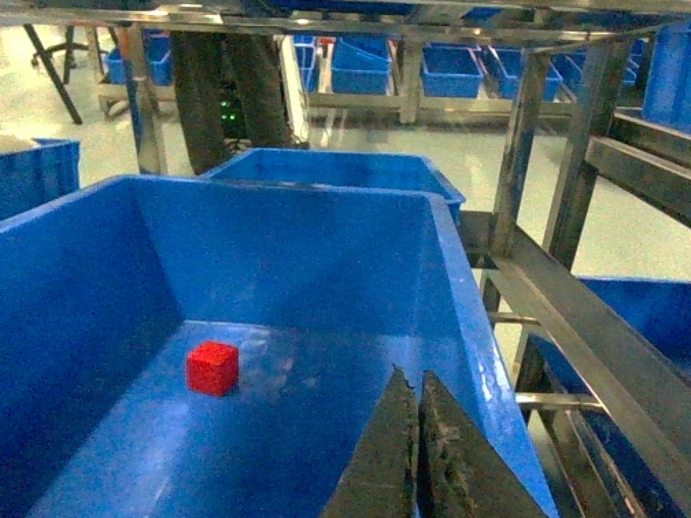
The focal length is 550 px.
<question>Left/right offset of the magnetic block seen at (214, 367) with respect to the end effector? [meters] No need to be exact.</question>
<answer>0.15 left</answer>
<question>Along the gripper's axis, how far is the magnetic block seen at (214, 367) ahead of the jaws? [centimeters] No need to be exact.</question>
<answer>31</answer>
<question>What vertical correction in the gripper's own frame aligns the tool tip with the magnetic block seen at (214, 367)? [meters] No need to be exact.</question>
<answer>0.27 down</answer>
